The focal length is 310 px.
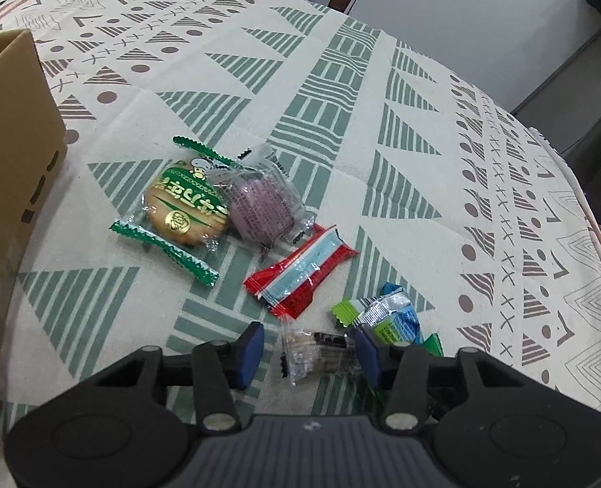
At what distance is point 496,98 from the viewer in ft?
3.775

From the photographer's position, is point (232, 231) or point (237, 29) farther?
point (237, 29)

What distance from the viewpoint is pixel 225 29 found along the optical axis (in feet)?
0.890

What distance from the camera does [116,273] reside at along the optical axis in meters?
0.140

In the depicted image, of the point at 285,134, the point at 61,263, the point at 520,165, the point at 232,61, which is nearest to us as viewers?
the point at 61,263

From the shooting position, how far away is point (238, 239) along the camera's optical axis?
171 mm

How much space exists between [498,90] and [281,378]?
155.8 centimetres

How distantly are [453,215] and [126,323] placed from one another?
25.0cm

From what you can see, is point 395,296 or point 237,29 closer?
point 395,296

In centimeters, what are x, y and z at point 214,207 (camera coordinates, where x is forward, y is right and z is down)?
(15.9, -4.5, -1.9)

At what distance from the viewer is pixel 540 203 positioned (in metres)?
0.305

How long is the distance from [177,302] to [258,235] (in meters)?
0.054

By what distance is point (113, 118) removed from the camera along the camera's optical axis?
17.9cm

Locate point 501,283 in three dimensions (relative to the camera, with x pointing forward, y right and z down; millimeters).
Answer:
(230, 176, 34)

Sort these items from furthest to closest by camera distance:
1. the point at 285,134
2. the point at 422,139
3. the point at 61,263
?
1. the point at 422,139
2. the point at 285,134
3. the point at 61,263

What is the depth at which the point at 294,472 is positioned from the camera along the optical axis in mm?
44

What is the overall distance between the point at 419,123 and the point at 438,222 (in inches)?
4.71

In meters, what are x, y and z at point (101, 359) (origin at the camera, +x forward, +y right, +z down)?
(0.119, -0.096, 0.054)

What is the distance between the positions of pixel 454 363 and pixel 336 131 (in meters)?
0.202

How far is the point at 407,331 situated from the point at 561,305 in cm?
24.5

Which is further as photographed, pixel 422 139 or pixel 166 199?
pixel 422 139

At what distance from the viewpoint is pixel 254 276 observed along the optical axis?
0.159 m

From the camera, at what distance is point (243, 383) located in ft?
0.308
